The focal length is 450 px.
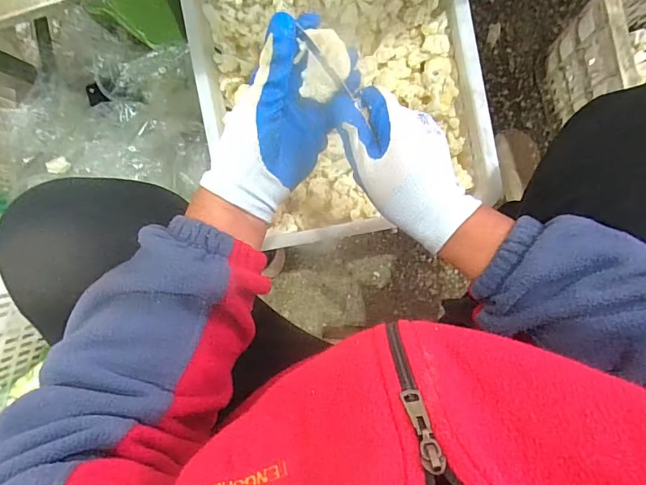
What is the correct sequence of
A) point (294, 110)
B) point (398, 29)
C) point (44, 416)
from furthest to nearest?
1. point (398, 29)
2. point (294, 110)
3. point (44, 416)

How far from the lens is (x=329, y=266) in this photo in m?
0.871

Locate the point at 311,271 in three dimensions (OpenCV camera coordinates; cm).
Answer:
(-2.3, 5.6, 88.1)

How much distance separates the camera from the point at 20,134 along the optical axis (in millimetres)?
772

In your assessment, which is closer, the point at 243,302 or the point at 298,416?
the point at 298,416

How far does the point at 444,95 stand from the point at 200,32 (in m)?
0.348

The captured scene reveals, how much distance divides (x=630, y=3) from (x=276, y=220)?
61.4cm

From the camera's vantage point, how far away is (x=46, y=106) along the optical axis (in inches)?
31.25

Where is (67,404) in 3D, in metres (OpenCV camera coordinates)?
(-0.167, 0.106, 0.295)

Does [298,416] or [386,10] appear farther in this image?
[386,10]

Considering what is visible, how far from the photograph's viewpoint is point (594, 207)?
412 millimetres

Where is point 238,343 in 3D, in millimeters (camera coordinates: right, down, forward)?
(-68, 82, 365)

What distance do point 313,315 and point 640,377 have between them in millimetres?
653

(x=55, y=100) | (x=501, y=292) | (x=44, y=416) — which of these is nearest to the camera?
(x=44, y=416)

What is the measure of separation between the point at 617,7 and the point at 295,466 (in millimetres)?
612

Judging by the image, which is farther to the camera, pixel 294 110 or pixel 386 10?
pixel 386 10

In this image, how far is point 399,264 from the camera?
850mm

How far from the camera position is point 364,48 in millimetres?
632

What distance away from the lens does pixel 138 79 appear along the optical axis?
0.792 meters

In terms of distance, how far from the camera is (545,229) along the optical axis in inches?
13.15

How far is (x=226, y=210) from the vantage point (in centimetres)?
35.9

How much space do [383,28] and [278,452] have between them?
586 mm

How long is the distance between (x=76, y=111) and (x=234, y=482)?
75.9 centimetres
